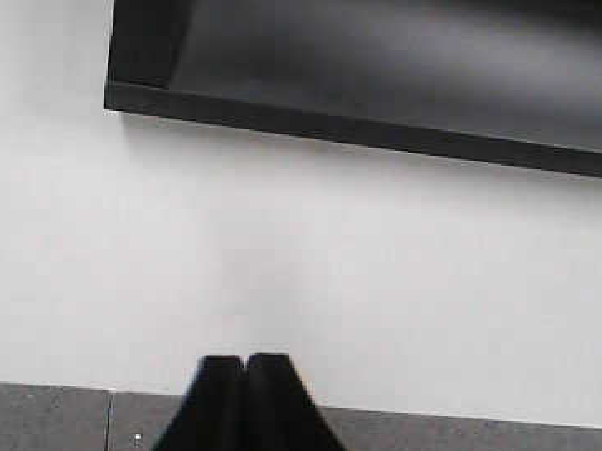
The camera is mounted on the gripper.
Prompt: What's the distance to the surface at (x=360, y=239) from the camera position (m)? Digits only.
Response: 0.639

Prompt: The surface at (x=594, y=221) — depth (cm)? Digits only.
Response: 66.0

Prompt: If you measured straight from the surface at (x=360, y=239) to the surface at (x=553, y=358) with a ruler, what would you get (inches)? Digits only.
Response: 8.9

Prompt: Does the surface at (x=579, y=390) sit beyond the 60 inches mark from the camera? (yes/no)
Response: No

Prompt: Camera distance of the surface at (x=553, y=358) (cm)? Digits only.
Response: 73.9

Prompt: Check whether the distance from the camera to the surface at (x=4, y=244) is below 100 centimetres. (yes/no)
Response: Yes

